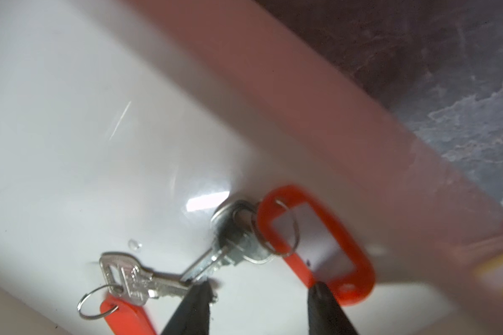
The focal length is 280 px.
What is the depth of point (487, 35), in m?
0.12
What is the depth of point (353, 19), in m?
0.13
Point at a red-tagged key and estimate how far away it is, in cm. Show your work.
Pixel: (328, 257)
Opposite edges: (270, 192), (362, 300)
Apparent span = sqrt((362 - 270)^2 + (300 - 192)^2) = 142 px
True span ≈ 4.7 cm
Depth = focal length * true span / apparent span = 280 * 4.7 / 142 = 9.3 cm
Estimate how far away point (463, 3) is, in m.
0.12
